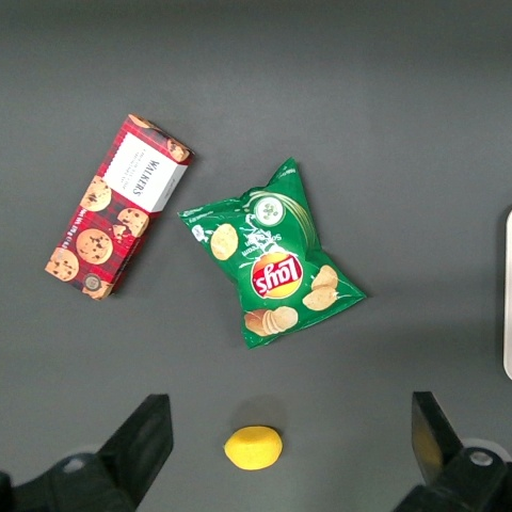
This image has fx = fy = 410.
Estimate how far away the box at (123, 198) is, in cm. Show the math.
True size ≈ 22.3 cm
Edge pixels: (72, 285), (163, 132)
Apparent size = √((163 - 72)² + (285 - 132)²) = 178 px
Distance = focal length × true size / apparent size = 410 × 22.3 / 178 = 51.4 cm
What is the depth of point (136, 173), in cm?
48.5
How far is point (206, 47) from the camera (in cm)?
50.0
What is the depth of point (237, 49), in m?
0.500
